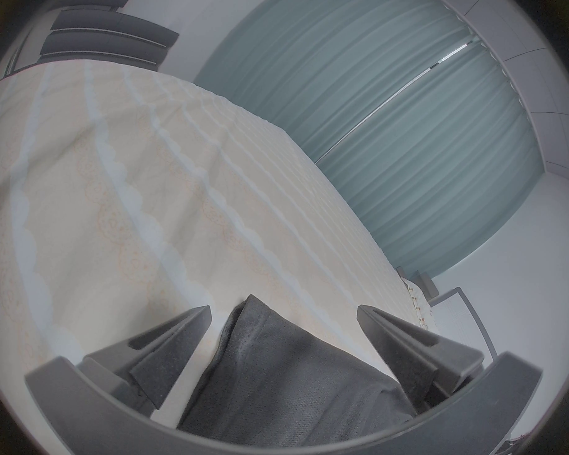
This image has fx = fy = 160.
distance camera to the surface at <236, 183>: 19 cm
extra depth of the surface at <394, 139> over the surface at <380, 332>: 93 cm
the surface at <227, 113> depth from viewpoint: 35 cm
the surface at <277, 270>/the surface at <157, 185> closer to camera: the surface at <157, 185>
the surface at <237, 205> range from camera: 17 cm
3D dist the surface at <237, 205> to the surface at <227, 113>: 35 cm
